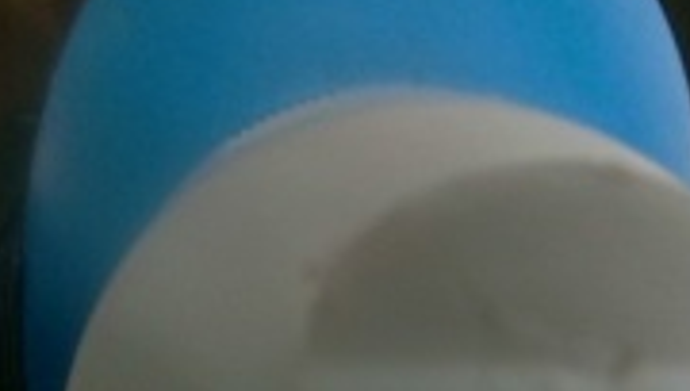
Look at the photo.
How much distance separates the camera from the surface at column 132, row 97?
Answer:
8.0 cm.
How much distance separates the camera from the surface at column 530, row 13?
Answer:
8.5 cm.
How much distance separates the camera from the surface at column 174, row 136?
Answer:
7.8 cm.
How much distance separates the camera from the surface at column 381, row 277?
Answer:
6.2 cm.
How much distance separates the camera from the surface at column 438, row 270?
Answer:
6.3 cm.
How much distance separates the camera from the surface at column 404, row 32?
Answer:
8.0 cm.
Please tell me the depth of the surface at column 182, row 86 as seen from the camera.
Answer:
7.9 cm.
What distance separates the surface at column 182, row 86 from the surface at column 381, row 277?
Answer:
3.0 cm.
